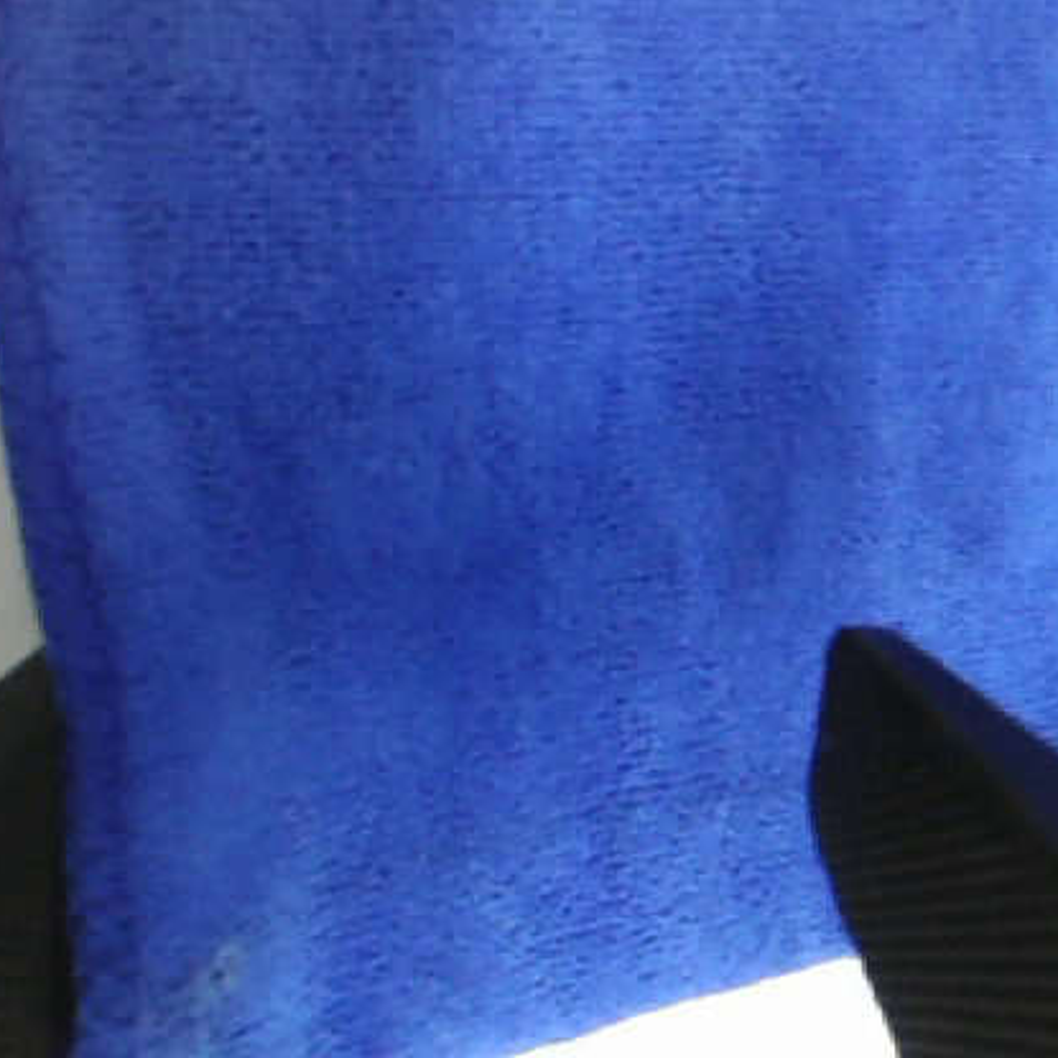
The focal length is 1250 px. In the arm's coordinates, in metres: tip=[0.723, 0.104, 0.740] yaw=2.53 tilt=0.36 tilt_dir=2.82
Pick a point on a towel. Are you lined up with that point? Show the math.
Towel: pixel (554, 345)
Where the gripper would land: (458, 707)
Offset right in the image ≈ 0.011 m
Offset up in the image ≈ 0.035 m
Image right, in the arm's axes = (cos(yaw), sin(yaw)) = (cos(2.53), sin(2.53)) = (-0.819, 0.574)
Image up, in the arm's axes = (-sin(yaw), cos(yaw)) = (-0.574, -0.819)
Move = offset right * image right + offset up * image up = 0.011 * (-0.819, 0.574) + 0.035 * (-0.574, -0.819) = (-0.029, -0.022) m
New position = tip + move = (0.723, 0.104) + (-0.029, -0.022) = (0.694, 0.082) m
Distance to move = sqrt((-0.029)^2 + (-0.022)^2) = 0.036 m
Lined up (within 0.02 m)? 0.036 >= 0.02, so no
